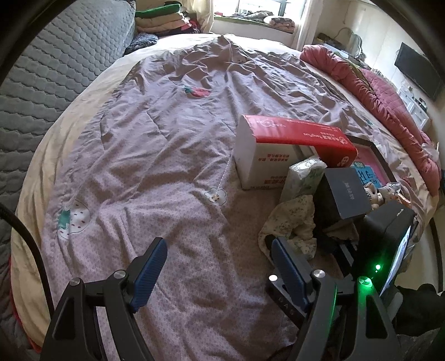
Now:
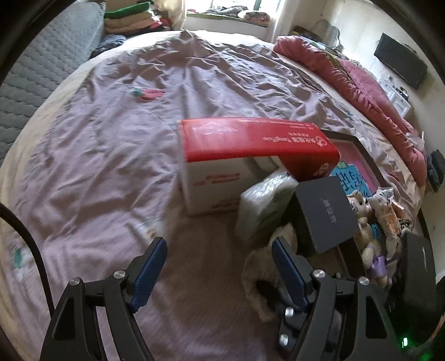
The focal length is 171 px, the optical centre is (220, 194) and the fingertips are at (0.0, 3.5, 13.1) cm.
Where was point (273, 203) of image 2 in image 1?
[309, 178]
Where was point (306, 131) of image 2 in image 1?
[332, 132]
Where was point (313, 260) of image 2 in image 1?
[333, 228]
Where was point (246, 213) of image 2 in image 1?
[292, 180]
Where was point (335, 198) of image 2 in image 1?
[353, 184]
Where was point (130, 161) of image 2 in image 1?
[192, 143]
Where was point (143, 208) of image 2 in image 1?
[206, 180]
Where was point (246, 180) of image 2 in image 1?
[292, 160]
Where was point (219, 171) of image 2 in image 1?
[276, 152]
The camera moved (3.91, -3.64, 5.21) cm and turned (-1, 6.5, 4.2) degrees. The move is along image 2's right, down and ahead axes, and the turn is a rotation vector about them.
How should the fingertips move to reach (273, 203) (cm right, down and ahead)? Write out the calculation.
In image 1: (309, 178)
Lens distortion: too large to triangulate
Estimated depth ≈ 13.5 cm
Right of the camera = (x - centre x) * depth / focal length = (273 - 220) * 13.5 / 171 = 4.2 cm
Down from the camera = (y - centre y) * depth / focal length = (203 - 194) * 13.5 / 171 = 0.7 cm
Offset = (right, down, depth) - fingertips = (4.2, 0.7, 13.5) - (0.0, 3.5, 13.1) = (4.2, -2.8, 0.4) cm
Between the fingers? no
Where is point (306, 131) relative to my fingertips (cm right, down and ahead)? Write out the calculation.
In image 1: (332, 132)
Lens distortion: too large to triangulate
Estimated depth ≈ 17.4 cm
Right of the camera ≈ 10.2 cm
Down from the camera ≈ -7.5 cm
Offset = (right, down, depth) - fingertips = (10.2, -7.5, 17.4) - (0.0, 3.5, 13.1) = (10.2, -11.0, 4.3) cm
Between the fingers? no
